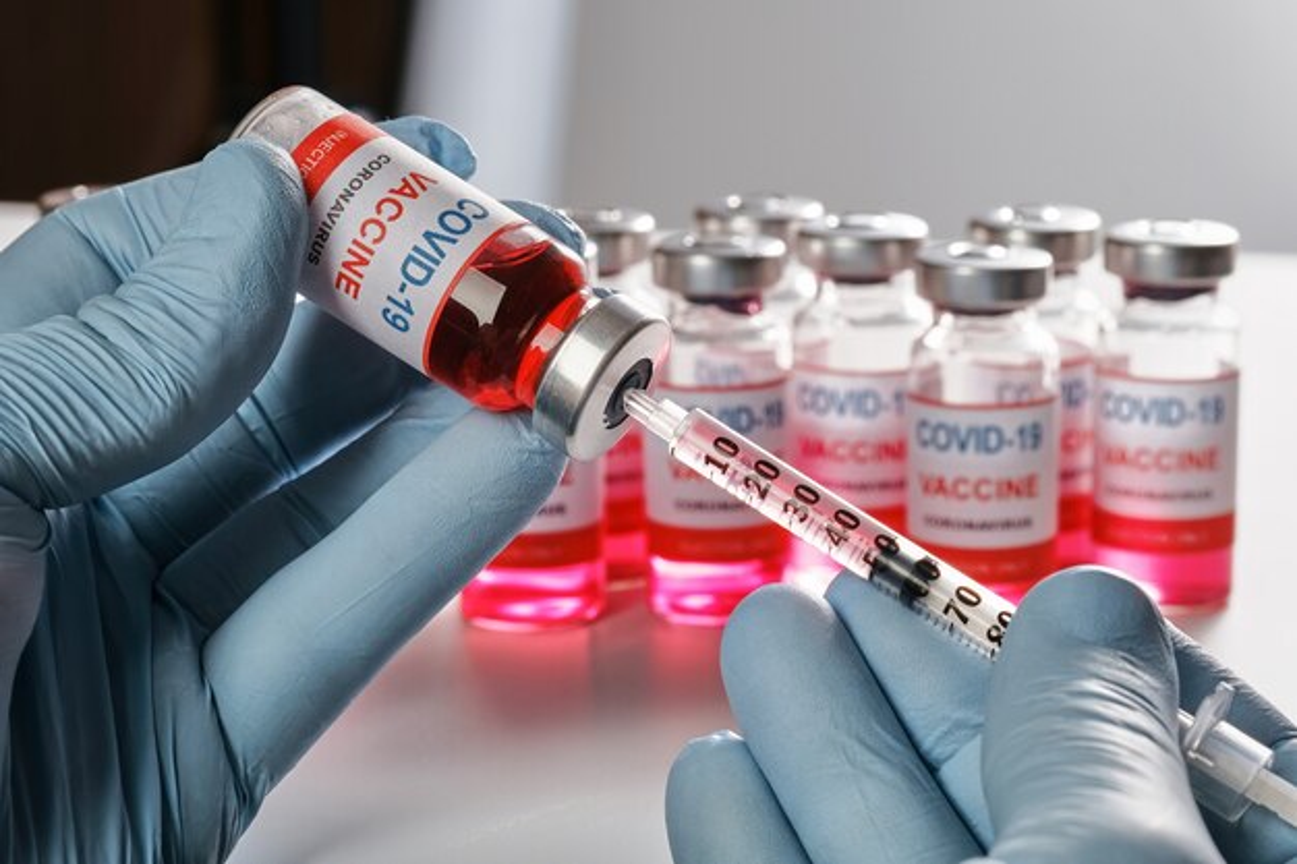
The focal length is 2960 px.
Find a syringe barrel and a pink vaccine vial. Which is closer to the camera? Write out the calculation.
Syringe barrel: pixel (842, 529), depth ≈ 36.6 cm
Pink vaccine vial: pixel (1169, 411), depth ≈ 43.6 cm
Compare the depths: 36.6 < 43.6
Closer: syringe barrel
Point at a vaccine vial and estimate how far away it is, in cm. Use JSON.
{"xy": [458, 278], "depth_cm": 34.3}
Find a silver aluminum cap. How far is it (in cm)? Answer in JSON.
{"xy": [597, 373], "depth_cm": 33.9}
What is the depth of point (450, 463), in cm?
36.0
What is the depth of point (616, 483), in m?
0.47
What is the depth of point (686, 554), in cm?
43.8
